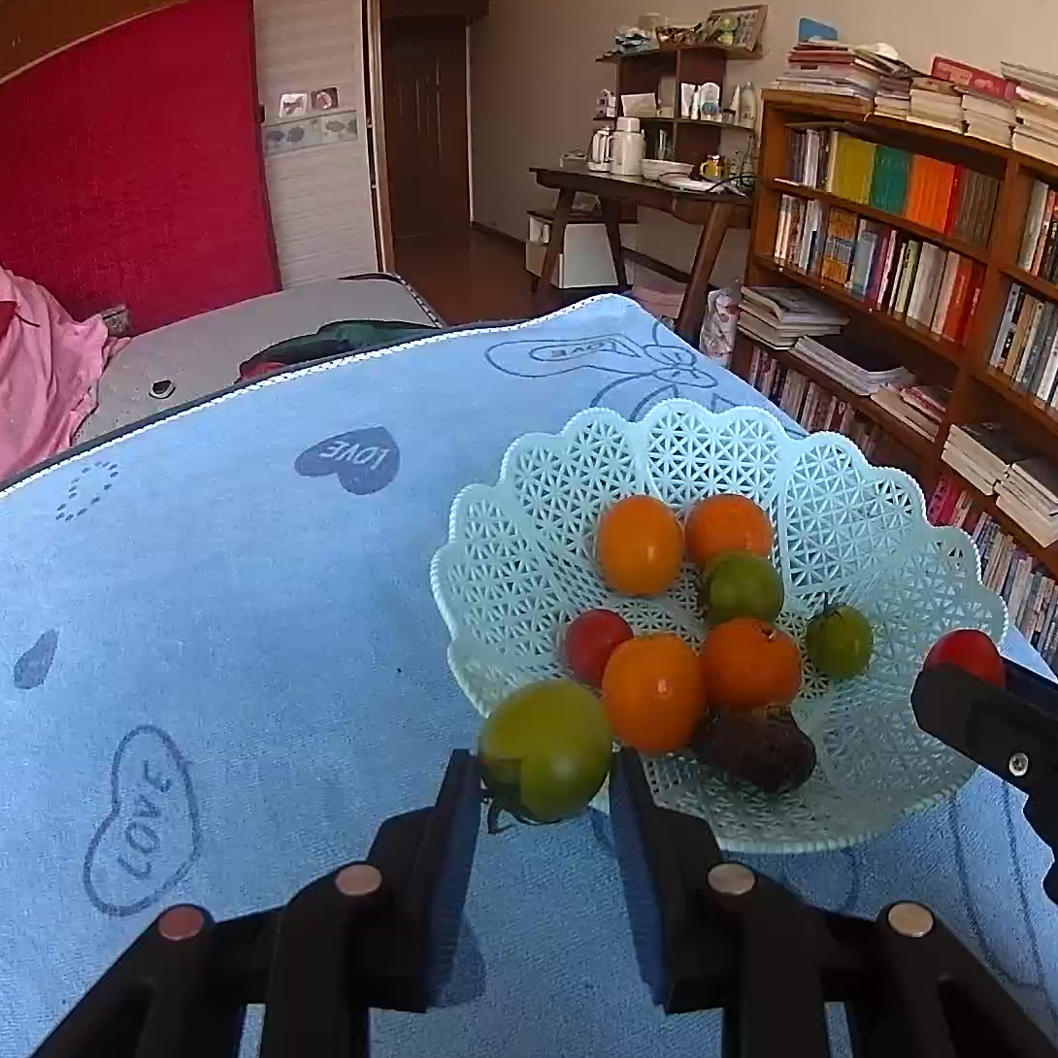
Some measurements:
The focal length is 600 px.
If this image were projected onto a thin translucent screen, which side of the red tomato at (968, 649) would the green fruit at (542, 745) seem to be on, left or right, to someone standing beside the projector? left
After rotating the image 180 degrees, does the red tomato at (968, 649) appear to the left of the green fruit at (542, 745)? yes
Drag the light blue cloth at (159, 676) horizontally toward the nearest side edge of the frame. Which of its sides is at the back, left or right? right
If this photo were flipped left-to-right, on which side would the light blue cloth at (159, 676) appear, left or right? right
